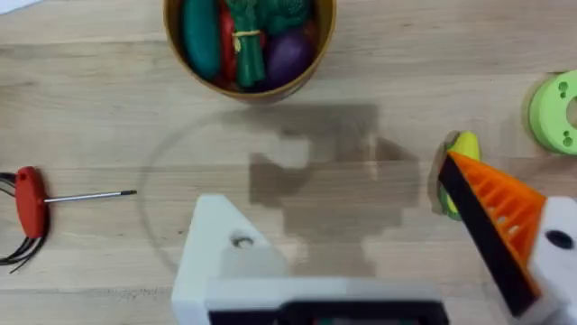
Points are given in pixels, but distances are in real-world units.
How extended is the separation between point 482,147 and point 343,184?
0.538 feet

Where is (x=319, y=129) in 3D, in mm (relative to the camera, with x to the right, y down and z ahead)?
(39, -42, 378)

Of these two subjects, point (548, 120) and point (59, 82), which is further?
point (59, 82)

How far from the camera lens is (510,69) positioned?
37.9cm

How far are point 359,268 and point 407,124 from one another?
0.566ft

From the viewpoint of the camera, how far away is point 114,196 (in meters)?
0.377

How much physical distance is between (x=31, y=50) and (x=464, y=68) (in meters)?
0.513

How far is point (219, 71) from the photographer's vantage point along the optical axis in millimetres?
309

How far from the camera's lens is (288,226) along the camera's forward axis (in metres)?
0.372

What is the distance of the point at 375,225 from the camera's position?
14.61 inches

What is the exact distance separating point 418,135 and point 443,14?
0.146 m

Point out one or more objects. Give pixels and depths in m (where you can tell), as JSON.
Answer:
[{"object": "corn vegetable", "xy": [462, 148]}, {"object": "bare white holder", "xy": [225, 257]}, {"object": "bucket", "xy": [250, 45], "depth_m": 0.310}]

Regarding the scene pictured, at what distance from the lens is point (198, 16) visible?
0.296m

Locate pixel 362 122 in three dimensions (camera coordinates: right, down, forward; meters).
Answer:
(0.088, -0.050, 0.378)

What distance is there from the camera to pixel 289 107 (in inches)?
14.96

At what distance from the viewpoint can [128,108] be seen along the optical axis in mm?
384
